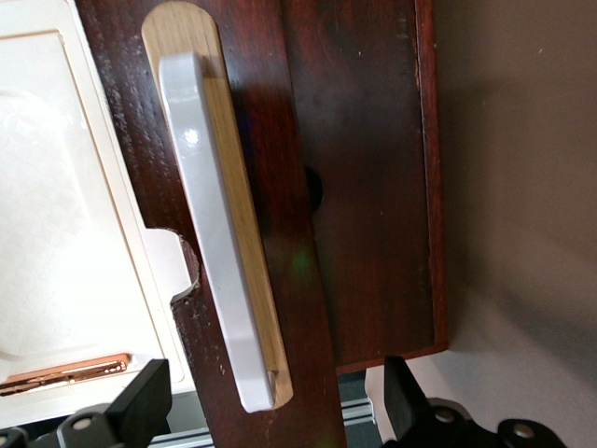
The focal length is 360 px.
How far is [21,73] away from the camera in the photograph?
0.790 ft

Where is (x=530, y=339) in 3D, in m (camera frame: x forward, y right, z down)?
(0.199, 0.126, 0.061)

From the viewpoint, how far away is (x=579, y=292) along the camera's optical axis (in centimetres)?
15.6

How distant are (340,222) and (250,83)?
14.9 cm

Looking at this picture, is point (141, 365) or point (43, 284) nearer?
point (43, 284)

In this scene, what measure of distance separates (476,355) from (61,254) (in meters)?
0.329

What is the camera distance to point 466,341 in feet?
0.929

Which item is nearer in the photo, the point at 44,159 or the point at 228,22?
the point at 228,22

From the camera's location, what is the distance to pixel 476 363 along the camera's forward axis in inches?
10.82

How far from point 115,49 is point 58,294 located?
0.734 ft

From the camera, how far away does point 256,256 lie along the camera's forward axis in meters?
0.158

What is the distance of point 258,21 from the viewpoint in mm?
149

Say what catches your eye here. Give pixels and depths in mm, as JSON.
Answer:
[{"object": "light wooden strip", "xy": [257, 291], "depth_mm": 164}, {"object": "handle", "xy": [215, 230], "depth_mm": 141}]

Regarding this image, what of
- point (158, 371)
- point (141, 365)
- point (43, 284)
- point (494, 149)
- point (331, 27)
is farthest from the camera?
point (141, 365)

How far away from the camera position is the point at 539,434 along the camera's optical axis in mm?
91

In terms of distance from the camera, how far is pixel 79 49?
23.9cm

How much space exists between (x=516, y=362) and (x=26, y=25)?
37.3 centimetres

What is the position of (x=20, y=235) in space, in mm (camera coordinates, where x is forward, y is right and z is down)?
(274, -214, 5)
